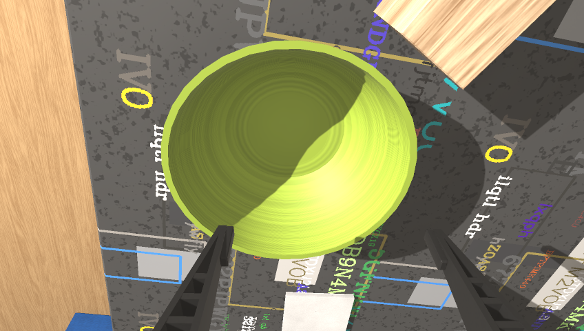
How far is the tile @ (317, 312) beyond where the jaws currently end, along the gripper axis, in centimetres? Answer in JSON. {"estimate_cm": 8.3}
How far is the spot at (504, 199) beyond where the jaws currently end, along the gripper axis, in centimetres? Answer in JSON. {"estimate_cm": 8.9}
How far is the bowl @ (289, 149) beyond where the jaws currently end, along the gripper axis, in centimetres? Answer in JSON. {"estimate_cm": 8.1}
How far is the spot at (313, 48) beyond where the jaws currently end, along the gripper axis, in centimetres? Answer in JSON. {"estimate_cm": 4.1}
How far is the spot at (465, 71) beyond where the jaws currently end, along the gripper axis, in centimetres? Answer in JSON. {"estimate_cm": 4.0}
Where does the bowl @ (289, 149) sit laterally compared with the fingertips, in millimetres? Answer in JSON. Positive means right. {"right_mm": -15}
